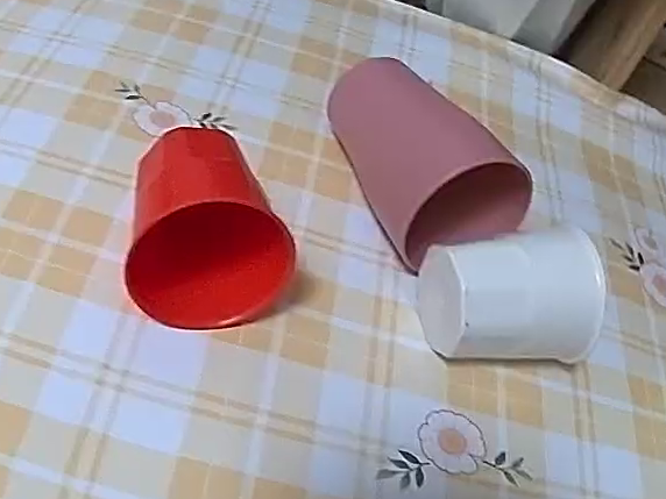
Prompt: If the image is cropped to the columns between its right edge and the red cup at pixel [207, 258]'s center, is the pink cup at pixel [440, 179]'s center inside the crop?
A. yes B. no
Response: A.

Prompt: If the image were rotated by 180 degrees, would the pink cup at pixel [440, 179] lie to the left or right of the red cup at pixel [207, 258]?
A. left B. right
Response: A.

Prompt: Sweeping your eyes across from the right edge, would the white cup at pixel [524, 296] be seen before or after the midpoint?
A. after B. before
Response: B.

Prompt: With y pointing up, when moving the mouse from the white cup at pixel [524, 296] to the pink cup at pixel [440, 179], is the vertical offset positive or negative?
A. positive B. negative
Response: A.

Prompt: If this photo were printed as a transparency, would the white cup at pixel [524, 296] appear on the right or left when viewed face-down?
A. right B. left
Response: B.

